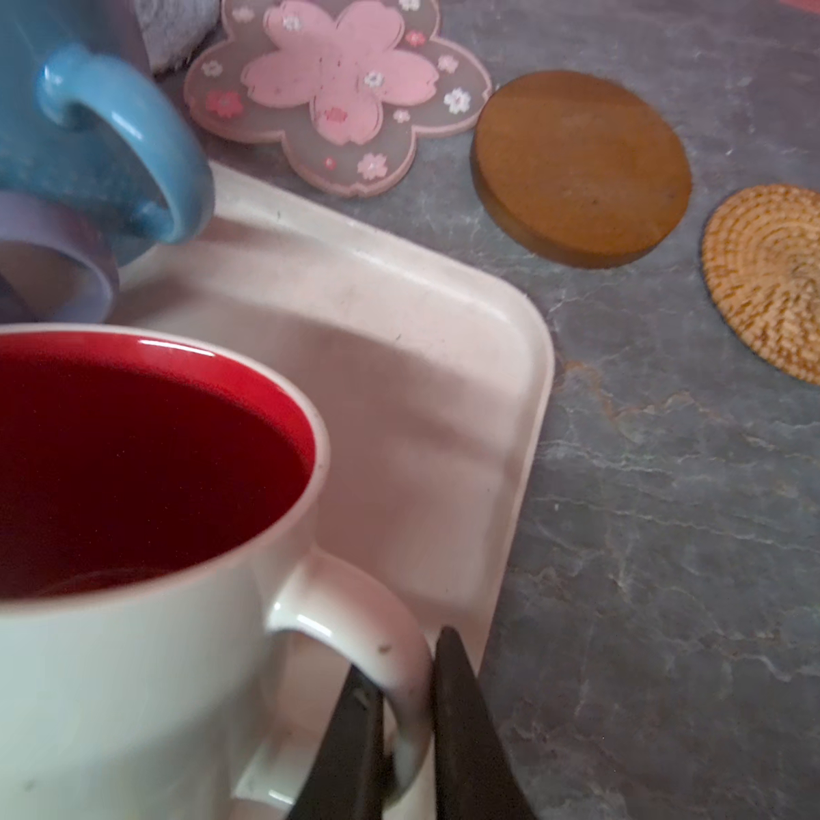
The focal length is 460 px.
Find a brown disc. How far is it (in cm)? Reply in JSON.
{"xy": [580, 167], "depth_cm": 22.5}
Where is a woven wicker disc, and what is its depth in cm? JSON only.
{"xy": [810, 285], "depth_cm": 22.3}
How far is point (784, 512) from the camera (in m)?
0.19
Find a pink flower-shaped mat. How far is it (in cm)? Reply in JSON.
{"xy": [334, 84], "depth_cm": 23.8}
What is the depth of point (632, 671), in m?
0.17
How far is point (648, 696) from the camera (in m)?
0.16
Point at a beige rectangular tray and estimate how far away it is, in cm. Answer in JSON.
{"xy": [391, 333], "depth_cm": 19.6}
